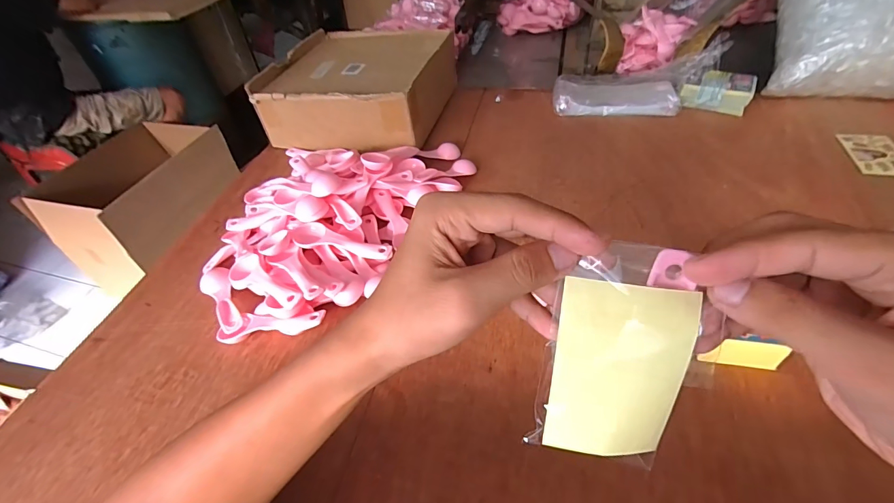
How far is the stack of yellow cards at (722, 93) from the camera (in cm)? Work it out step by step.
Edges: (683, 85), (753, 97)
Physical size ≈ 11.1 cm
Size in the image = √((753 − 683)² + (97 − 85)²) = 71 px
Focal length ≈ 400 px
Depth = focal length × physical size ÷ size in the image = 400 × 11.1 ÷ 71 = 62.5 cm
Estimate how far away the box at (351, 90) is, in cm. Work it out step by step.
Edges: (245, 88), (456, 86)
Physical size ≈ 35.8 cm
Size in the image = √((456 − 245)² + (88 − 86)²) = 211 px
Depth = focal length × physical size ÷ size in the image = 400 × 35.8 ÷ 211 = 67.9 cm
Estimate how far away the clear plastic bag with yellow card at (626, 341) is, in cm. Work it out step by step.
Edges: (645, 244), (597, 455)
Physical size ≈ 10.3 cm
Size in the image = √((645 − 597)² + (455 − 244)²) = 216 px
Depth = focal length × physical size ÷ size in the image = 400 × 10.3 ÷ 216 = 19.1 cm
